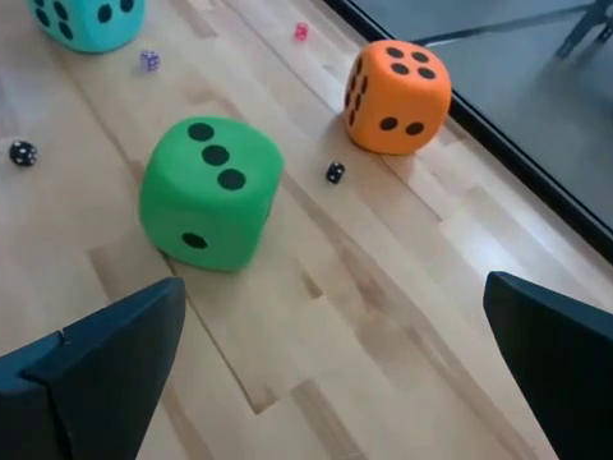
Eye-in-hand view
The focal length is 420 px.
Alignment to the orange die @ <400, 87>, two components please: lateral and vertical. (Unit: cm) Leave out the unit. Positive means right and down.
+7.0, -4.3

Sideways adjustment for the bright green die @ <215, 164>, in cm? Leave out the unit. Positive means right.
-6.7

In the direction the fingers point, how far is the orange die @ <400, 87> ahead of the jaws, in cm? Leave out the unit.
28.0

if the hand moves 20cm straight ahead, does it still fall short of the bright green die @ <215, 164>
no

